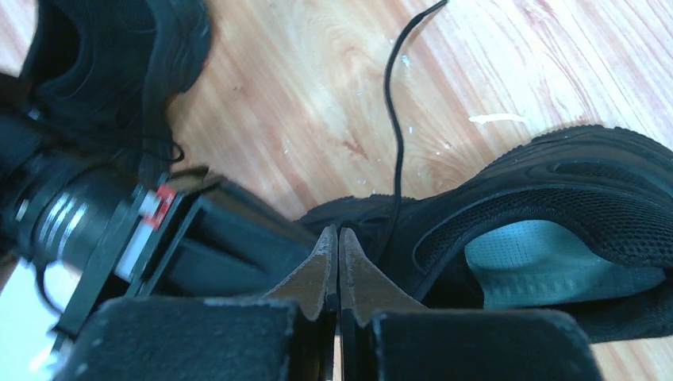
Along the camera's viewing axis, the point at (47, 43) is 0.242 metres out.
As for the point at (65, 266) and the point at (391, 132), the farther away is the point at (391, 132).
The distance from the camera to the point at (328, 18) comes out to 0.245 metres.
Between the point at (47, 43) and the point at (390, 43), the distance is 0.243 metres.
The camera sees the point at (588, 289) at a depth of 0.156 metres.
